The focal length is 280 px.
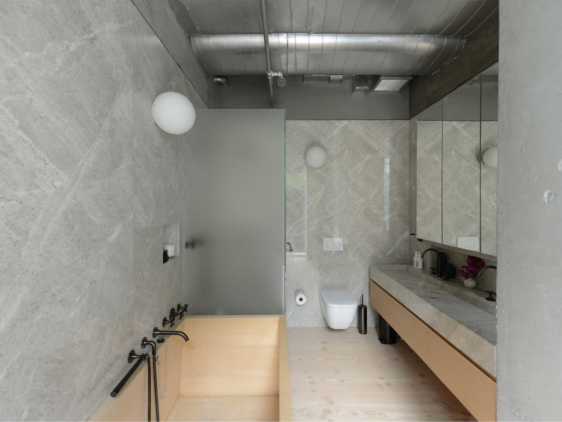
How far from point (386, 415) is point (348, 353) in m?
0.74

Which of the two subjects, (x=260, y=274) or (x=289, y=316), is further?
(x=289, y=316)

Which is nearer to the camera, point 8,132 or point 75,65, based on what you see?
point 8,132

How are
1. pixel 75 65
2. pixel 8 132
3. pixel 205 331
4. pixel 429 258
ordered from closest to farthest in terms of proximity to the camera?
pixel 8 132 < pixel 75 65 < pixel 205 331 < pixel 429 258

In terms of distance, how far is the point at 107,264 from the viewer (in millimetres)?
1145

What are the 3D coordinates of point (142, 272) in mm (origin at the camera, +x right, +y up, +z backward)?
(-716, -318, -1443)

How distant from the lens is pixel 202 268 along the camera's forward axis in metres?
1.96

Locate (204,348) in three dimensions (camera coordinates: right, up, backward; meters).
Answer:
(-0.51, -0.93, -1.88)

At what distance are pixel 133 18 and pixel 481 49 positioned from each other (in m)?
2.28

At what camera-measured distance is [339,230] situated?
3.07m

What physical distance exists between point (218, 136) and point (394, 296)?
6.46 ft

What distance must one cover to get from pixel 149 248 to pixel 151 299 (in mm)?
293

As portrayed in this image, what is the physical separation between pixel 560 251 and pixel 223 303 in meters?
1.79

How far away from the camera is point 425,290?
2.14 meters

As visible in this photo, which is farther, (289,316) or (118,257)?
(289,316)

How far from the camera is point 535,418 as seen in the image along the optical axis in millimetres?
705

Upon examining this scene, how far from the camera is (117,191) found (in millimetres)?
1212

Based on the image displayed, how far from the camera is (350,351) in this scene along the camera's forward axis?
2.58 meters

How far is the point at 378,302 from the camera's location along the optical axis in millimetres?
2764

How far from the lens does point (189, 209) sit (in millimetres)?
1937

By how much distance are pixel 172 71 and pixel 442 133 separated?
2.19 m

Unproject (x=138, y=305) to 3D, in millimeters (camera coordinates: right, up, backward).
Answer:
(-721, -482, -1419)

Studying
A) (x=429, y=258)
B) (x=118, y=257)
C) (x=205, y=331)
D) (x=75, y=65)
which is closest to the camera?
(x=75, y=65)
